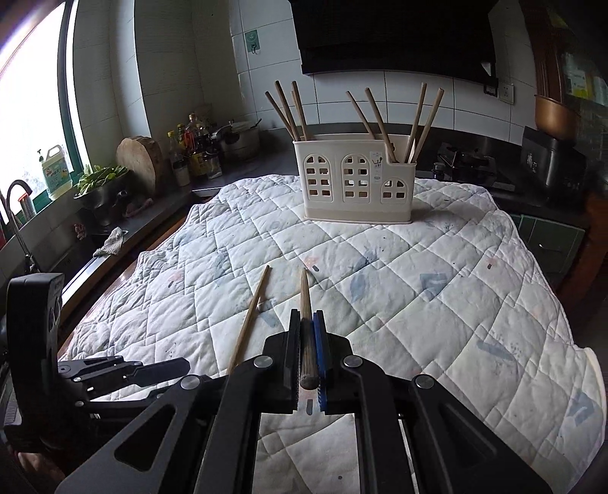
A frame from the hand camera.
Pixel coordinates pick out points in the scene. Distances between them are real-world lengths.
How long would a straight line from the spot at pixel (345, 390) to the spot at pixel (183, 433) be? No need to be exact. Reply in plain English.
Straight-line distance, the spot at pixel (345, 390) to the spot at pixel (183, 433): 0.05m.
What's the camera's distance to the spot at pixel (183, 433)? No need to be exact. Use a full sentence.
The range from the camera to the spot at pixel (183, 433) is 0.04m.
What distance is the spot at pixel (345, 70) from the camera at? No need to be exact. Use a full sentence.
Relative to the camera, the spot at pixel (345, 70) sits at a depth of 0.76m.
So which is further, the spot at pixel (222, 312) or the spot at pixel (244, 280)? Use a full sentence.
Given the spot at pixel (222, 312) and the spot at pixel (244, 280), the farther one from the lens is the spot at pixel (244, 280).
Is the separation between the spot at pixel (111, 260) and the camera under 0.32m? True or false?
false
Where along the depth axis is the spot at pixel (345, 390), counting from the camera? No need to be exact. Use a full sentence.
The spot at pixel (345, 390) is at a depth of 0.07m.
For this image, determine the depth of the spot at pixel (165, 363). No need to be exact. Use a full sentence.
Measured from the camera, the spot at pixel (165, 363) is 0.16m away.
